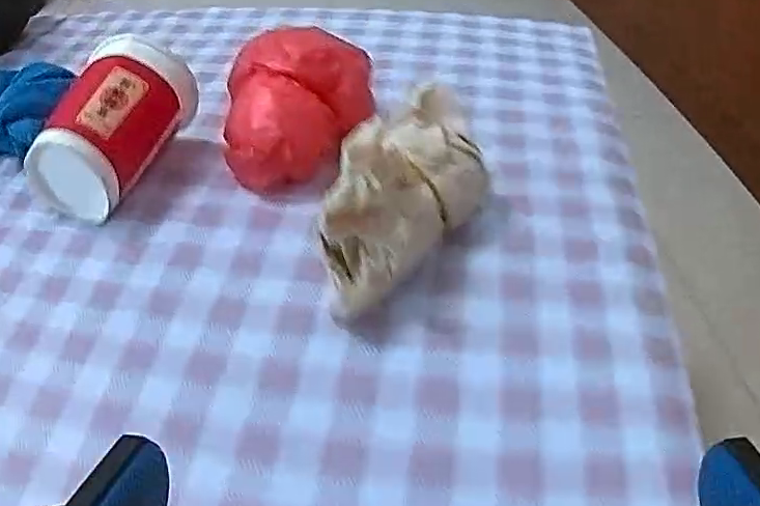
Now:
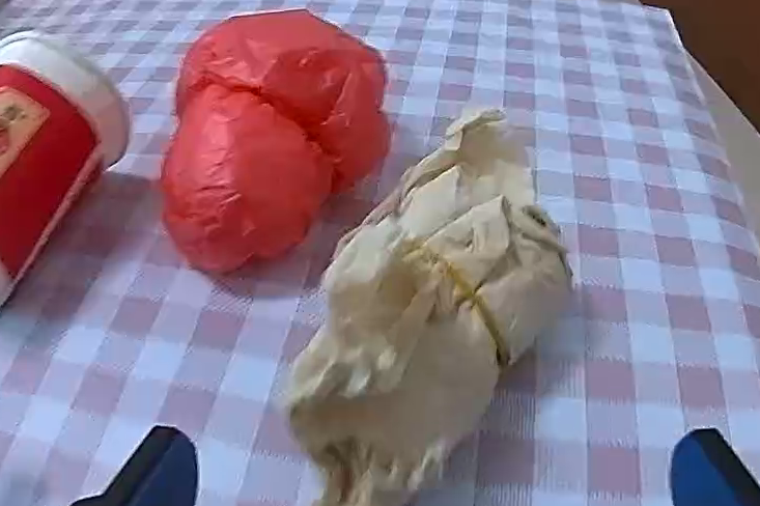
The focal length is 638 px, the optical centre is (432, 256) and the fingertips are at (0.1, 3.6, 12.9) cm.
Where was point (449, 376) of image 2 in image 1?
[412, 215]
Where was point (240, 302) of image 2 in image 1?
[277, 206]
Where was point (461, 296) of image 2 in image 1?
[418, 177]
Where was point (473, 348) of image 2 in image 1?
[425, 205]
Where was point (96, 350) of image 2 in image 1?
[183, 234]
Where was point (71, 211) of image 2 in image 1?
[157, 155]
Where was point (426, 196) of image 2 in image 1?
[397, 131]
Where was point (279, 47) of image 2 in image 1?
[301, 48]
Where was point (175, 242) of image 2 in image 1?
[233, 172]
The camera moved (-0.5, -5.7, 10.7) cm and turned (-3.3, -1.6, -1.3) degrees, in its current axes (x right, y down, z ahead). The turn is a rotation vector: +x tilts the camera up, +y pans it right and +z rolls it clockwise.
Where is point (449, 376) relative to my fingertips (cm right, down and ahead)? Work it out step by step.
Match in image 1: (412, 215)
Lens distortion: small
Corrected for the turn = (412, 215) rotated by (3.3, 1.6, 1.3) degrees = (431, 178)
Shift in y = 178 - 376 = -198 px
Pixels from centre = 178 - 256 = -78 px
Depth = (focal length · move down - pixels from centre · move ahead) / shift = (638 · (-5.7) - (-78) · 10.7) / (-198) = (-3636.6 - (-834.6)) / (-198) = -2802 / (-198) = 14.2 cm
Right of the camera = (x - centre x) · depth / focal length = (449 - 432) · 14.2 / 638 = 0.4 cm
Down from the camera = (y - centre y) · depth / focal length = (376 - 256) · 14.2 / 638 = 2.7 cm
From the fingertips = (right, down, depth) - fingertips = (0.4, 2.7, 14.2) - (0.1, 3.6, 12.9) = (0.3, -0.9, 1.3) cm
Between the fingers? maybe
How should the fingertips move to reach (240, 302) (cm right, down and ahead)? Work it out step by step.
Match in image 1: (277, 206)
Lens distortion: small
Corrected for the turn = (277, 206) rotated by (3.3, 1.6, 1.3) degrees = (296, 166)
Shift in y = 166 - 302 = -136 px
Pixels from centre = 166 - 256 = -90 px
Depth = (focal length · move down - pixels from centre · move ahead) / shift = (638 · (-5.7) - (-90) · 10.7) / (-136) = (-3636.6 - (-963)) / (-136) = -2673.6 / (-136) = 19.7 cm
Right of the camera ≈ -6.2 cm
Down from the camera ≈ 1.5 cm
From the fingertips = (right, down, depth) - fingertips = (-6.2, 1.5, 19.7) - (0.1, 3.6, 12.9) = (-6.3, -2.1, 6.8) cm
Between the fingers? no
